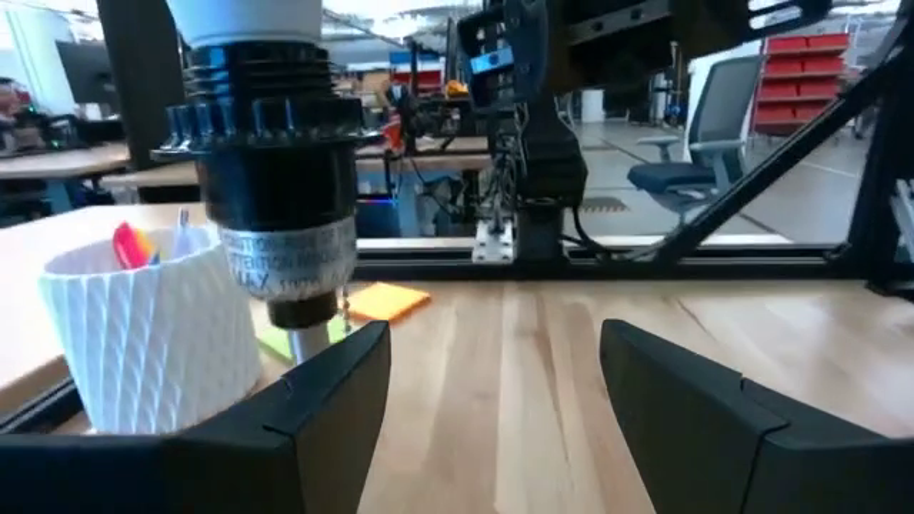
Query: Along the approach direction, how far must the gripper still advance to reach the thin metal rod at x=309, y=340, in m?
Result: 0.015 meters
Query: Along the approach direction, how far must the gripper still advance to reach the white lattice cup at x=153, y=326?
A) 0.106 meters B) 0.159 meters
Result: B)
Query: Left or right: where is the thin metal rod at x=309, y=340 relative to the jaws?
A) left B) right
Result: A)
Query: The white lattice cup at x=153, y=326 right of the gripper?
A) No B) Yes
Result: A)
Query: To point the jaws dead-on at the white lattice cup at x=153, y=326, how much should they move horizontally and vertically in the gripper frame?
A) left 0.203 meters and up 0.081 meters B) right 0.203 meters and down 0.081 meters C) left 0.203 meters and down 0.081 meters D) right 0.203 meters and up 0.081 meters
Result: C)
